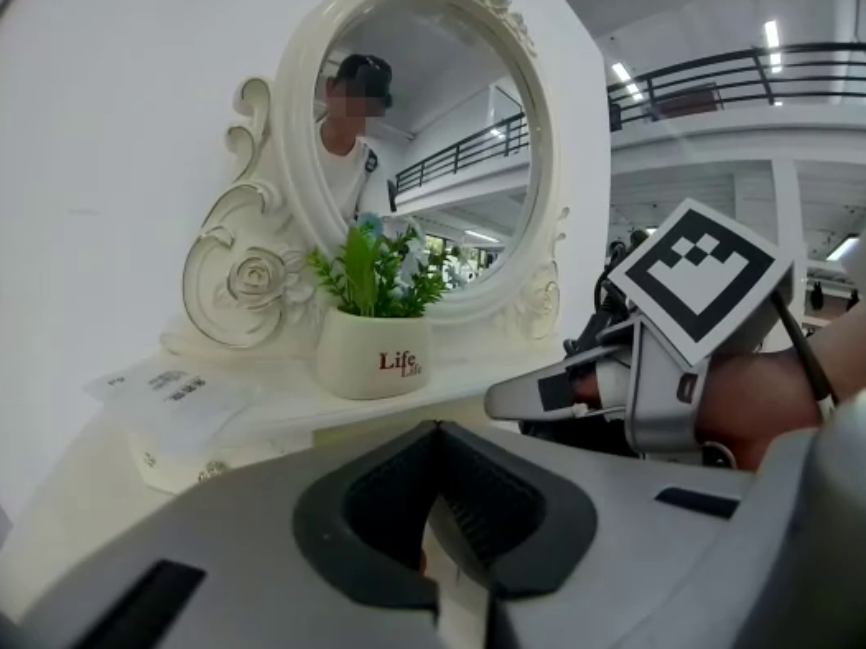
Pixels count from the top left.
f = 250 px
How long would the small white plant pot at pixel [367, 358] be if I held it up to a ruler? 4.5 in end to end.
